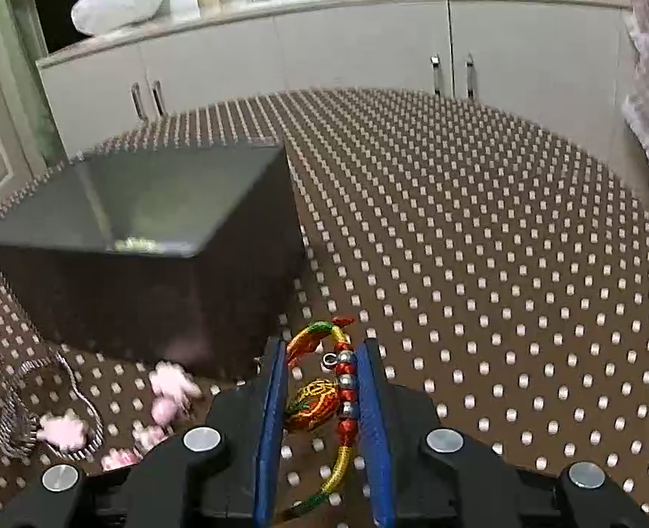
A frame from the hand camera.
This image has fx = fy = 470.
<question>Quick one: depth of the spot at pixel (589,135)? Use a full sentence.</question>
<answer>The distance between the lens and the spot at pixel (589,135) is 88.5 cm.</answer>
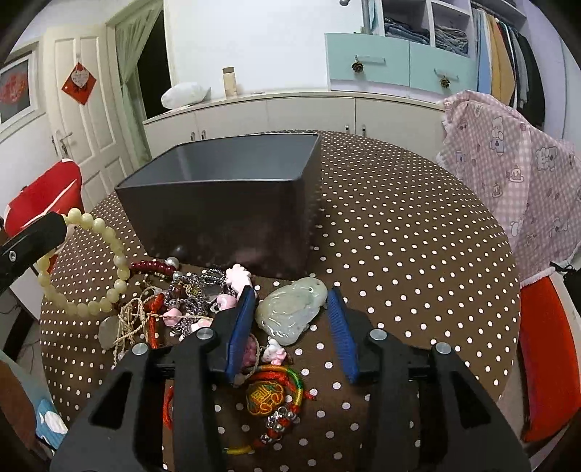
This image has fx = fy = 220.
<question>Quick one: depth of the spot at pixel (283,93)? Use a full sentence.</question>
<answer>The distance between the lens and the spot at pixel (283,93) is 80.2 cm.</answer>
